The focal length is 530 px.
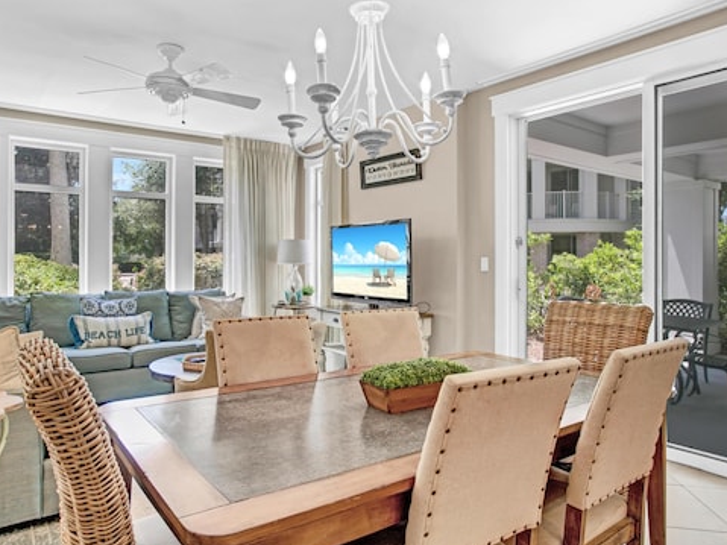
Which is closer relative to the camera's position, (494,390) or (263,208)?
(494,390)

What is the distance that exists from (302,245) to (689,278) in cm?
341

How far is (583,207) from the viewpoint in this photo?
3.65 metres

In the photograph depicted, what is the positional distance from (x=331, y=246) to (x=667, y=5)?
3.18 metres

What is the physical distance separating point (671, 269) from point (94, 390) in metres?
4.04

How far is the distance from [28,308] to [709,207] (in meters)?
4.90

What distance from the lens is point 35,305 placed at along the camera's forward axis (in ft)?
14.0

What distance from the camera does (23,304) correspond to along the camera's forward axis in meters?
4.20

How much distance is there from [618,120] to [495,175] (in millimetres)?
843

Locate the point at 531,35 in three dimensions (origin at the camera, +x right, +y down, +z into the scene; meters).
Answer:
(0.97, -1.38, 3.17)

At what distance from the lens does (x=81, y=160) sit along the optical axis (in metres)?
4.99

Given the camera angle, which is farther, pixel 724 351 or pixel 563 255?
pixel 563 255

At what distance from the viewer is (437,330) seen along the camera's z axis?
4.39 meters

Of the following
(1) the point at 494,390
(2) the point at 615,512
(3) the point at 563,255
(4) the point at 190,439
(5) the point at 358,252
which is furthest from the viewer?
(5) the point at 358,252

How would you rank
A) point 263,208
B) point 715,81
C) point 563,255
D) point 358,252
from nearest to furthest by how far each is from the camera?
1. point 715,81
2. point 563,255
3. point 358,252
4. point 263,208

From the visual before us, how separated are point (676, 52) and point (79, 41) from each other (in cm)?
347

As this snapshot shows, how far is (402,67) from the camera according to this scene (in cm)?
363

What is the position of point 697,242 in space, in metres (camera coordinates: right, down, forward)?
(1.88, -0.17, 3.15)

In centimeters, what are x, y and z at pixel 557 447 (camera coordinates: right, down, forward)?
(59, 53, 166)

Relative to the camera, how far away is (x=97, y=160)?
198 inches

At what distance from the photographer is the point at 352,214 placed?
5236 mm

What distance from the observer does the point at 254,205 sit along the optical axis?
581cm
